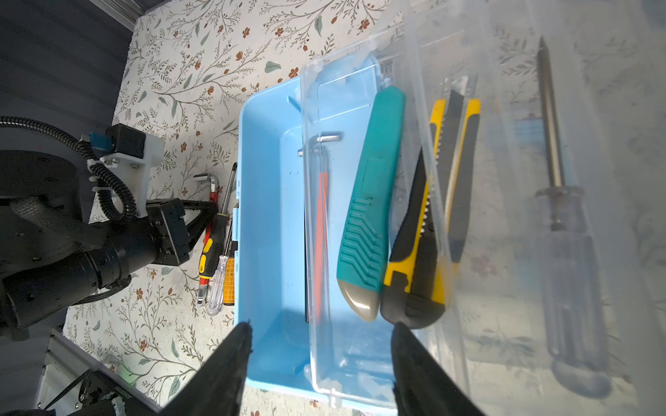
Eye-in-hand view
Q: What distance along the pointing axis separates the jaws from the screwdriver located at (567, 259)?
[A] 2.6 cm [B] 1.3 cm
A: [B]
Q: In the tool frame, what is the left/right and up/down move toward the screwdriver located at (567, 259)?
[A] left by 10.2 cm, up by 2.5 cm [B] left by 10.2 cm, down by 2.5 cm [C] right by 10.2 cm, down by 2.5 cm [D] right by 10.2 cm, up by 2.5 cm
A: [D]
